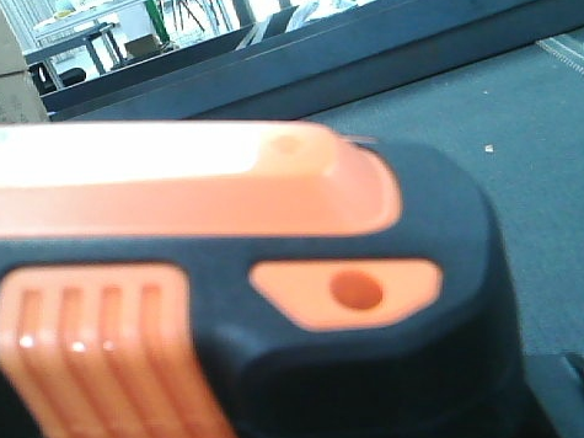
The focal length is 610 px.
- How far away from the viewer does the spot at pixel (376, 112) sit? [centimetres] Roughly is fine.
= 61
- Give me the depth of the spot at pixel (165, 267). [centimetres] Roughly is fine.
= 7
- I'd like the distance from the camera to the spot at pixel (257, 103). [centimetres] Roughly is fine.
= 68
